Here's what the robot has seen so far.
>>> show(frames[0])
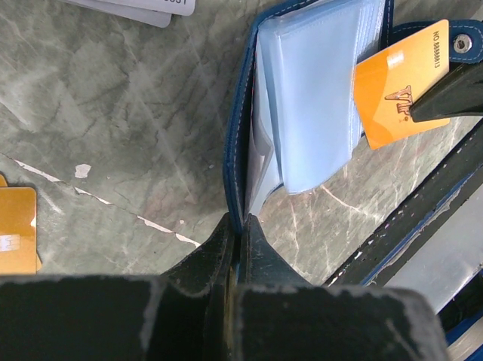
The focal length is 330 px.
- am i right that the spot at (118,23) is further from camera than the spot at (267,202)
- no
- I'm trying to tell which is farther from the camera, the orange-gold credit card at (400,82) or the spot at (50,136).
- The orange-gold credit card at (400,82), by depth.
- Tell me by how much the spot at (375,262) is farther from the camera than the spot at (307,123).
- Approximately 0.190 meters.
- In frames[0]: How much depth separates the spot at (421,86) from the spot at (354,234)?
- Around 0.108 meters deeper.
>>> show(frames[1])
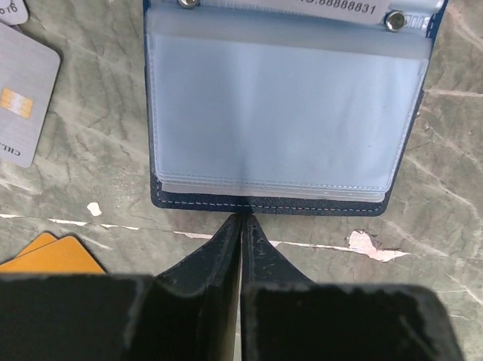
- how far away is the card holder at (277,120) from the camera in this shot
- Estimated at 0.121 meters.
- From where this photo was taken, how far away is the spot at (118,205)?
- That's 0.151 meters.
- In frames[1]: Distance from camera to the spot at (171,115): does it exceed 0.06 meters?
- yes
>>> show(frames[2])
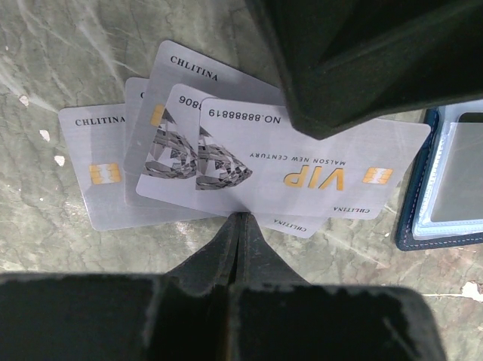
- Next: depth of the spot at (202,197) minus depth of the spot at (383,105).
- 0.058 meters behind.
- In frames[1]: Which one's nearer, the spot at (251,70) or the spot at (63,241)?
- Looks like the spot at (251,70).
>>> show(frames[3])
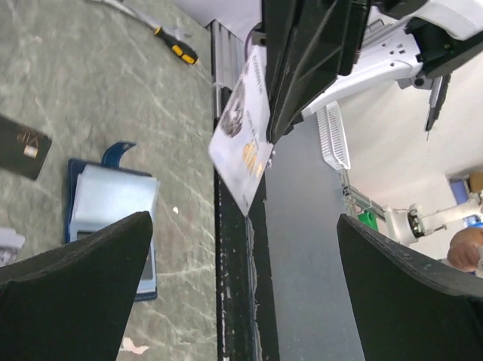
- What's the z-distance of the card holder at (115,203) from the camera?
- Maybe 0.375 meters.
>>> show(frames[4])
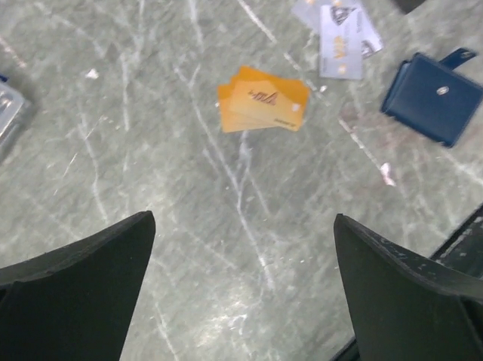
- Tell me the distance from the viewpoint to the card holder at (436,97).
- About 0.373 meters from the camera.
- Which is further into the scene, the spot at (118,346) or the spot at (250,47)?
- The spot at (250,47), it's more distant.
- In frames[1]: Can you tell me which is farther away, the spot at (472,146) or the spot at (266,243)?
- The spot at (472,146) lies farther out.
